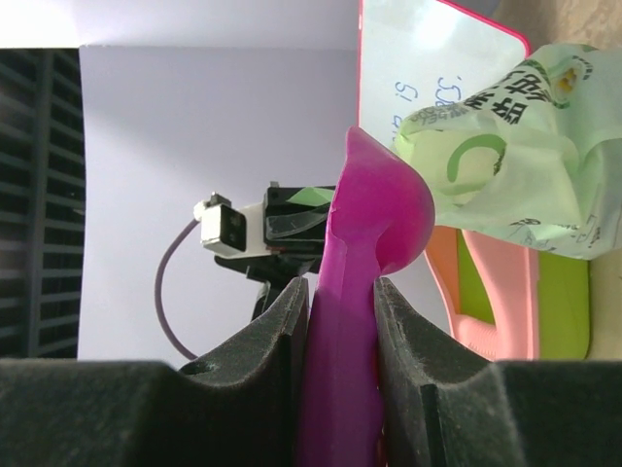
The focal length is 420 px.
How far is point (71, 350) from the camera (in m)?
2.654
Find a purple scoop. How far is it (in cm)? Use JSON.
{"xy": [382, 213], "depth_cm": 17.7}
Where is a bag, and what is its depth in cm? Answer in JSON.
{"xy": [594, 150], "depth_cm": 24.7}
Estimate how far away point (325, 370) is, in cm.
10.7
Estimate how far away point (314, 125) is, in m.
1.015
